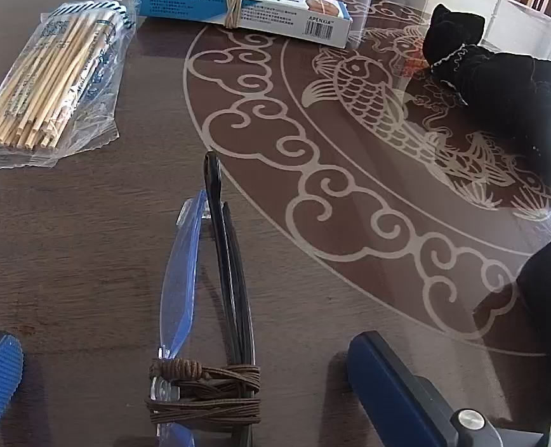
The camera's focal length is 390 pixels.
Q1. How far is pixel (134, 106) from where the picture was taken, in cm? Answer in a sentence.
A1. The estimated depth of pixel (134, 106) from the camera is 17.2 cm.

Q2. What's the distance from my viewpoint to pixel (239, 314), in cm? Answer in a sentence.
A2. Pixel (239, 314) appears at a camera distance of 12.0 cm.

Q3. Figure out the depth difference between pixel (383, 54) and the closer pixel (431, 354)
[cm] Answer in a sentence.
A3. Subtracting the depth of pixel (431, 354) from that of pixel (383, 54) gives 12.5 cm.

Q4. Compute the depth of pixel (161, 163) in camera coordinates. [cm] Answer in a sentence.
A4. By my estimate, pixel (161, 163) is 15.4 cm from the camera.

Q5. is the camera less than 30 cm away from pixel (457, 228)
A5. yes

Q6. I'd like the distance from the camera to pixel (233, 166). [cm] Answer in a sentence.
A6. The camera's distance to pixel (233, 166) comes out to 15.9 cm.

Q7. From pixel (134, 106), how far is pixel (239, 314), in cm? Answer in a sentence.
A7. Between pixel (134, 106) and pixel (239, 314), the distance is 11.4 cm.

